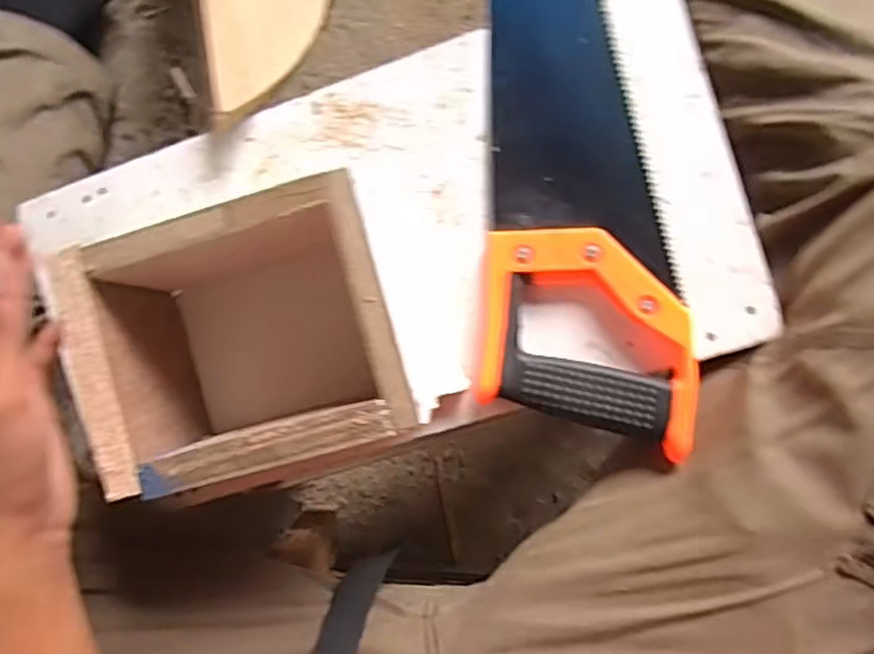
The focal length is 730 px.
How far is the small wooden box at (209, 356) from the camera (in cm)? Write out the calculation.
Edges: (69, 393), (384, 303)
Real span ≈ 17.4 cm
Span in pixels = sqrt((384 - 69)^2 + (393 - 303)^2) = 328 px
Depth = focal length * real span / span in pixels = 730 * 17.4 / 328 = 38.7 cm
